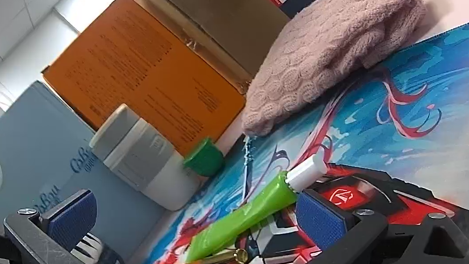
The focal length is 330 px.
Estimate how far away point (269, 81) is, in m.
0.337
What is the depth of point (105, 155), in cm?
40.7
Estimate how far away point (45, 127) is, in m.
0.438
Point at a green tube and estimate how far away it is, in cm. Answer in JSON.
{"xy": [276, 196], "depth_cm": 21.4}
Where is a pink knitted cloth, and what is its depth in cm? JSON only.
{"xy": [365, 18], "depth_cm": 23.0}
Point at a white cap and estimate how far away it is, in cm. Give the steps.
Location: (313, 168)
Endpoints: (288, 186), (323, 161)
Apparent size = √((323 - 288)² + (186 - 161)²) = 43 px
Actual size ≈ 2.8 cm
Depth = focal length · actual size / apparent size = 330 · 2.8 / 43 = 21.5 cm
